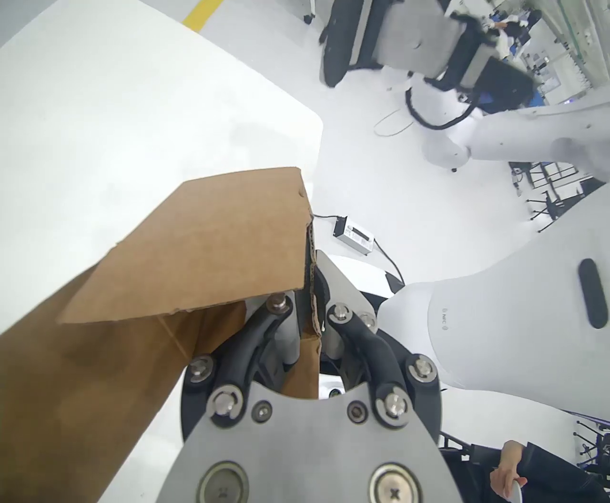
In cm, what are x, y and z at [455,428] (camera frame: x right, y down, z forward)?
(98.9, 122.0, 146.8)

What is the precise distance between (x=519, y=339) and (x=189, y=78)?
2.353ft

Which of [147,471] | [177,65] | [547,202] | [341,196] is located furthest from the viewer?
[547,202]

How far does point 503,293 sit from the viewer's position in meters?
0.305

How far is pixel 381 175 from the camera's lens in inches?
75.89

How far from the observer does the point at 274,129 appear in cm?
54.5

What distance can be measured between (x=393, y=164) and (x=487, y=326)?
2.019 meters

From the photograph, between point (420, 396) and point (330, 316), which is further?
point (330, 316)

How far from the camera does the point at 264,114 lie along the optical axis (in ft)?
1.768

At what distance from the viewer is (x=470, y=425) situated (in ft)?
5.046

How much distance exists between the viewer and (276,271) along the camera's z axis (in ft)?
0.252

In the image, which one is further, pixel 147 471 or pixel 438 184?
pixel 438 184

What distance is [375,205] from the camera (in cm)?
179.0

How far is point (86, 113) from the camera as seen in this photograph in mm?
333

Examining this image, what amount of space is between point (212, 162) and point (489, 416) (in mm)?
2474

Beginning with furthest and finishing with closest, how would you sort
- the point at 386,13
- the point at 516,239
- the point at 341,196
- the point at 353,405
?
the point at 516,239 > the point at 341,196 > the point at 386,13 > the point at 353,405

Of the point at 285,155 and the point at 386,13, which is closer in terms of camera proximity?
the point at 386,13

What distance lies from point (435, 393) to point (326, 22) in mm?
2977

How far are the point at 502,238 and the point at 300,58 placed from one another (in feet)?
10.143

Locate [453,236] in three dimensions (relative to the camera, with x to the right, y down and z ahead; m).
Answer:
(1.433, -0.146, 2.267)

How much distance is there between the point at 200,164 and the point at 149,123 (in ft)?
0.352

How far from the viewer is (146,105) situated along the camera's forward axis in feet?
1.277

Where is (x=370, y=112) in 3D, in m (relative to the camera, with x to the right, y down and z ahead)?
(0.546, -1.295, 2.080)
